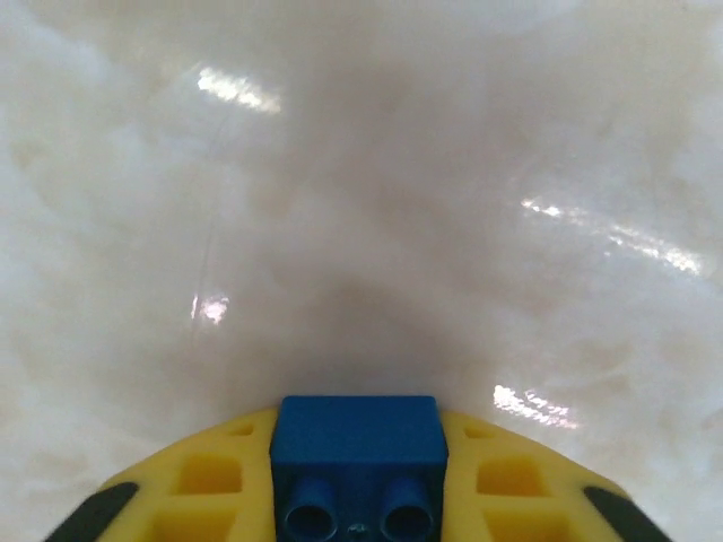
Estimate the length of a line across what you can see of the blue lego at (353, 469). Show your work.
Real size ≈ 2.8 cm
Opposite edges: (272, 469), (445, 469)
Size in the image = 445 - 272 = 173 px
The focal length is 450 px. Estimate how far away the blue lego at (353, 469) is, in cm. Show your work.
Depth = focal length × real size / size in the image = 450 × 2.8 / 173 = 7.3 cm
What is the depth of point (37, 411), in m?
0.094
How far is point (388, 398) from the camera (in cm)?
8.9
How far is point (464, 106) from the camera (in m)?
0.073
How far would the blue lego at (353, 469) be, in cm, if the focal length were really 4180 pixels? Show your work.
Depth = focal length × real size / size in the image = 4180 × 2.8 / 173 = 67.7 cm
